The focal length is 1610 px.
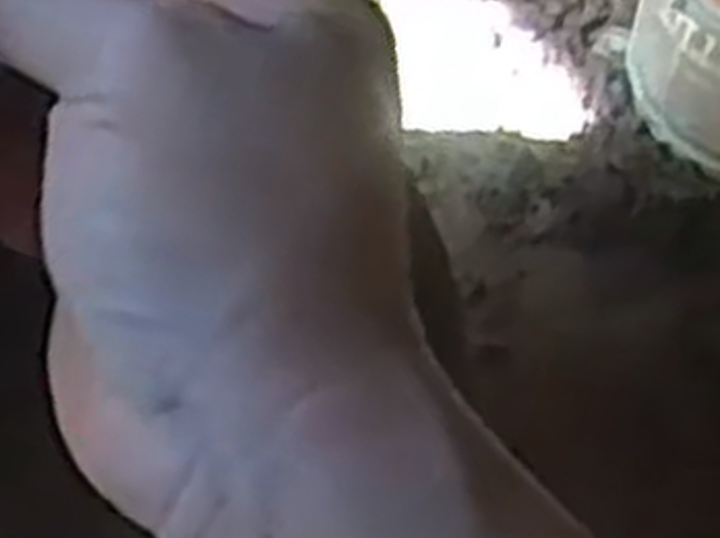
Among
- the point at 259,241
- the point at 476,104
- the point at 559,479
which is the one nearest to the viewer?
the point at 259,241

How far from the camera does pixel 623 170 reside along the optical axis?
0.96 m

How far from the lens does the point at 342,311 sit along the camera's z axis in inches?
10.74

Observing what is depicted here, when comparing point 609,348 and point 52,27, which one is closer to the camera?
point 52,27

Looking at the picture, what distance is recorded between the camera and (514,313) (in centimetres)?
92.2

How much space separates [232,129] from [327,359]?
4.1 centimetres

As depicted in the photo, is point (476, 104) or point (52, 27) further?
point (476, 104)

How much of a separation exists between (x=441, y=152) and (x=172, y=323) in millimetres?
714

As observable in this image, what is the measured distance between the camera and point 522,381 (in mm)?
901

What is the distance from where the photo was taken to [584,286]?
0.93 meters

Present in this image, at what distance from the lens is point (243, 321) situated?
26.8 centimetres

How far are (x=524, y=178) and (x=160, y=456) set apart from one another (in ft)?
2.30

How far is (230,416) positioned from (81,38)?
0.07 m

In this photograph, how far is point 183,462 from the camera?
280 mm

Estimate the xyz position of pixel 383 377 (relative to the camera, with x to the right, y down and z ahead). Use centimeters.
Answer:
(0.4, 1.8, 27.3)

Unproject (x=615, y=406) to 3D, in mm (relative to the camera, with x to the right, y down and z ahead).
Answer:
(142, 77, 889)

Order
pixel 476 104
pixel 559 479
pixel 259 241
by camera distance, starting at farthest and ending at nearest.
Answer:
pixel 476 104, pixel 559 479, pixel 259 241

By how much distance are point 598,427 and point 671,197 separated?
15.8 cm

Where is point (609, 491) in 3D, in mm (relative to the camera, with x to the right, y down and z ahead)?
(134, 120, 861)

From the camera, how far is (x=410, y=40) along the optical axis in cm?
100.5

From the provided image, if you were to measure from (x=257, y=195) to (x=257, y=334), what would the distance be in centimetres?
2.3

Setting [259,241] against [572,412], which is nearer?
[259,241]

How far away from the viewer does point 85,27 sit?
28.3cm
